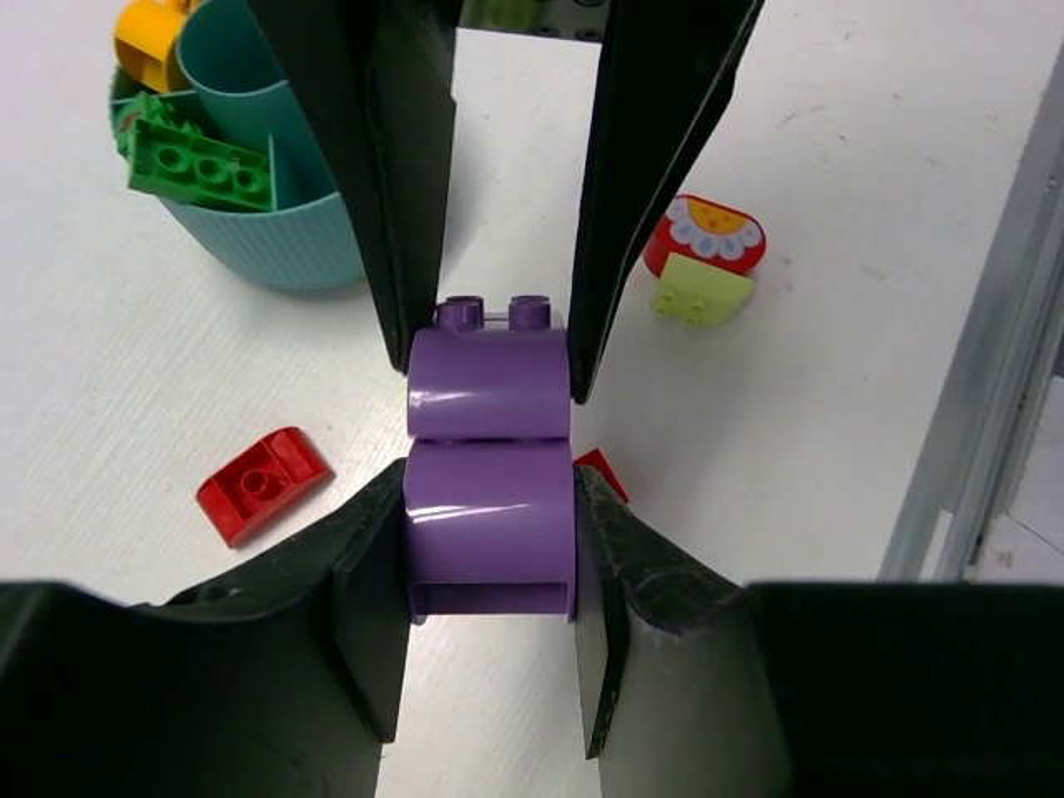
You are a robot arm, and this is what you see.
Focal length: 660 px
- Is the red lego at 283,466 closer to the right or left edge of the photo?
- left
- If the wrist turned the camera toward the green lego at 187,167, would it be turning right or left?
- left
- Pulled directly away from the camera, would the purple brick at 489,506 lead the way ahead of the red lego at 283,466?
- no
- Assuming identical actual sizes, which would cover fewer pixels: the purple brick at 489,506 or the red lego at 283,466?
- the red lego
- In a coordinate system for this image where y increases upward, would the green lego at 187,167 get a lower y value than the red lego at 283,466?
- no
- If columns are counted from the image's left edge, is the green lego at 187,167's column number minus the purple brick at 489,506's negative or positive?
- negative
